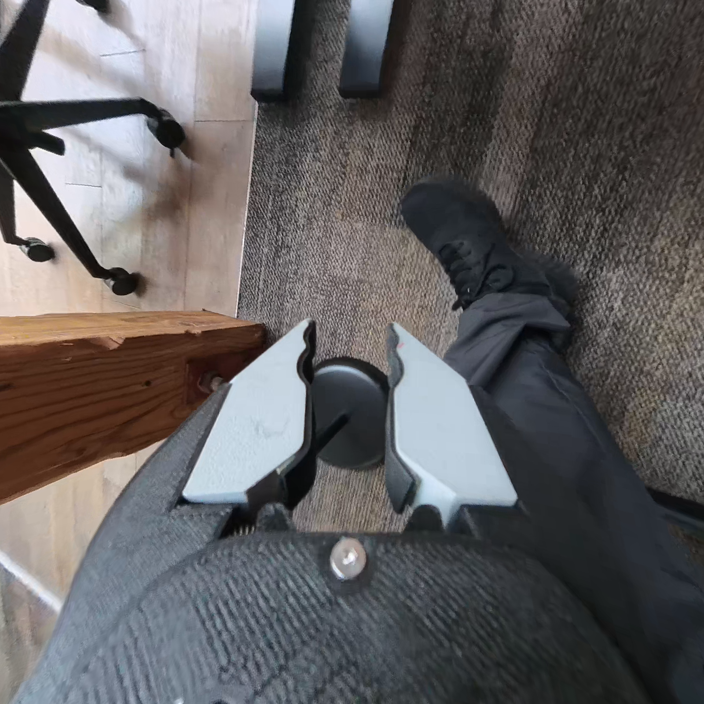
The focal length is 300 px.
Query: does the wooden post @ 99,384 exceed 27 centimetres in distance from the camera
Result: yes
Query: Find the real distance, not the image one, between the wooden post @ 99,384 and the point at 586,453.
Result: ~54.3 centimetres
Query: Work out how far the point at 326,399 is from the camera's viewpoint.
Result: ~62.3 centimetres
Query: Need depth of the point at 114,275 from the camera.
Result: ~75.3 centimetres
Query: what is distance of the point at 263,489 to the camera
Result: ~6.5 centimetres
Query: Is the point at 370,626 set back farther from the camera than the point at 257,305?
Result: no
Query: Quick one: depth of the point at 17,681?
Result: ~152.0 centimetres
